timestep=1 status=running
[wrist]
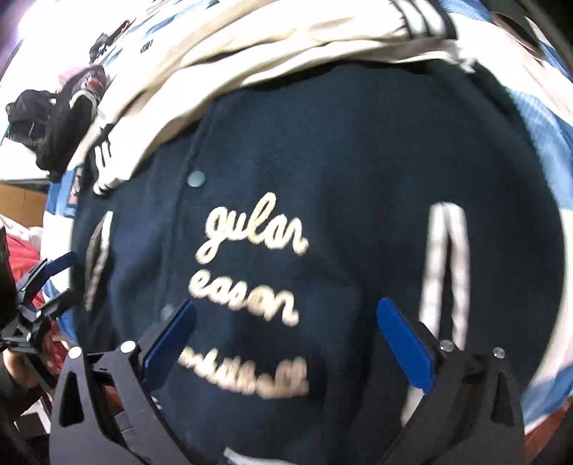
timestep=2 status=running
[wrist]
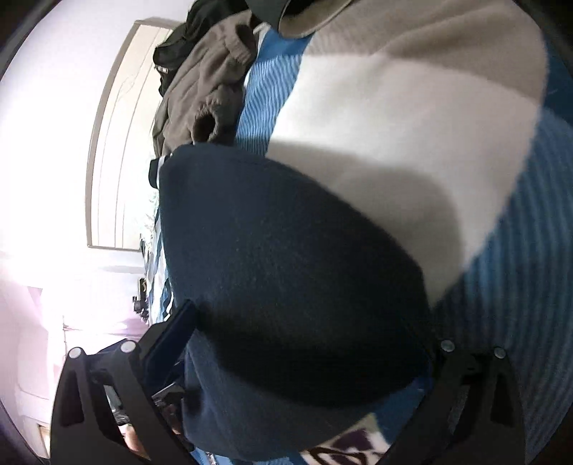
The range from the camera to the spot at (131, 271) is 160.9 centimetres.
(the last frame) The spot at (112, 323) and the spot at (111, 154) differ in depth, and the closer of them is the spot at (111, 154).
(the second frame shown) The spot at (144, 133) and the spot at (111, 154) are 26.5 centimetres apart.
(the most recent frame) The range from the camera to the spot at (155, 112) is 102.8 centimetres.
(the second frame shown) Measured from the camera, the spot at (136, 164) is 115.3 centimetres away.
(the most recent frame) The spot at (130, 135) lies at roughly 101.6 centimetres from the camera.
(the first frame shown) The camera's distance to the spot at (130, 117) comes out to 20.7 centimetres.
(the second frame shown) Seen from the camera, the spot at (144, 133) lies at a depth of 107.1 centimetres.
